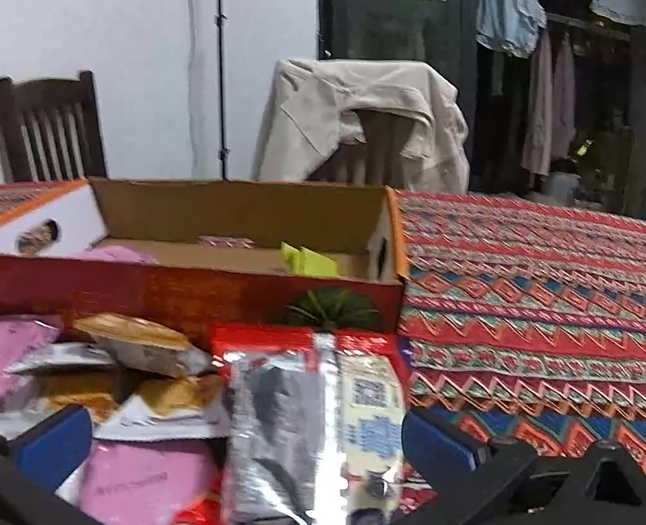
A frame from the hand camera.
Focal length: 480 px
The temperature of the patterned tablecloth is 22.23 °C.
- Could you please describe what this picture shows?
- A gripper with blue pads reaches towards a pile of snack-like packets beside an open cardboard box on a table with a colourful patterned cloth, with chairs and hanging clothes in the background.
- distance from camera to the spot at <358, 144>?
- 50.0 inches
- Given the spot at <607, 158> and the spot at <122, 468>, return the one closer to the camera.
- the spot at <122, 468>
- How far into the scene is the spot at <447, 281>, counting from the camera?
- 17.0 inches
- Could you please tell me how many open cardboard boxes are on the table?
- There is one open cardboard box on the table.
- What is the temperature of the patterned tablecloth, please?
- It is 22.23 °C.
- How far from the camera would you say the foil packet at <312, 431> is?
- 6.7 inches
